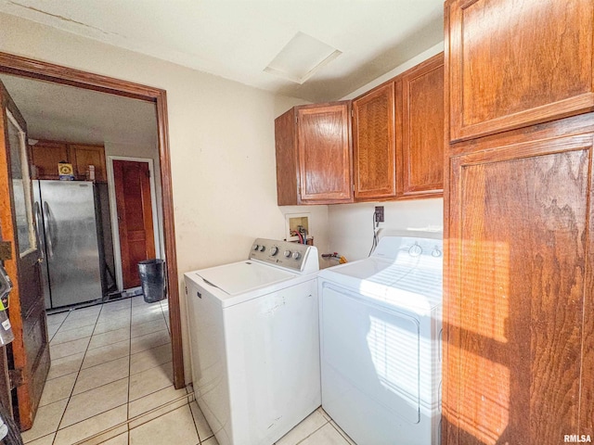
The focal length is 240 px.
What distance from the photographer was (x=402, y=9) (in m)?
1.22

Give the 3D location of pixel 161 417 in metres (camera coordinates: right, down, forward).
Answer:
(-0.87, 1.25, 1.51)

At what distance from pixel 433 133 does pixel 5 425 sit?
7.30ft

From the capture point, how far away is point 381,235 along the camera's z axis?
1920 millimetres

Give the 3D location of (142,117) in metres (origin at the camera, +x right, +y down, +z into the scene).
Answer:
(-1.76, -1.20, 2.68)

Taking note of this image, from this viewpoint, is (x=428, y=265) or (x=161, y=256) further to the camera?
(x=161, y=256)

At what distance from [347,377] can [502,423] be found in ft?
2.37

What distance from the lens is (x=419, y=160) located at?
1338 millimetres

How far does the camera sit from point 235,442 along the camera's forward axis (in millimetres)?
1167

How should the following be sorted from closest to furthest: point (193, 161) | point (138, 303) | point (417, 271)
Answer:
point (417, 271), point (193, 161), point (138, 303)

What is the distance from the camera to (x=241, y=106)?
6.26 feet

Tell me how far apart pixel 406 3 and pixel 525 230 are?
1234mm

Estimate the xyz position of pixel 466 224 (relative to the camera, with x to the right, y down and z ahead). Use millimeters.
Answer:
(605, 8, 840)

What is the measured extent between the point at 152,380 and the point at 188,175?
5.28 feet

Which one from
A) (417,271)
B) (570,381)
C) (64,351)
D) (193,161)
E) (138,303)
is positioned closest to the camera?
(570,381)

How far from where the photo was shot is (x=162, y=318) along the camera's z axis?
9.41 ft

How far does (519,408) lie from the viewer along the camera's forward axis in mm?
733

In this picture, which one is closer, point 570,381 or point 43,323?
point 570,381

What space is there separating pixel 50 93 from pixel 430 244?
3.31 meters

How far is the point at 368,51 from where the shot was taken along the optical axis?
1555 millimetres

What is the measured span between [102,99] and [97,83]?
43.6 inches

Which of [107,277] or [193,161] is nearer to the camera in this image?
[193,161]

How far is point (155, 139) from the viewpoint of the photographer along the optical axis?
11.6 ft
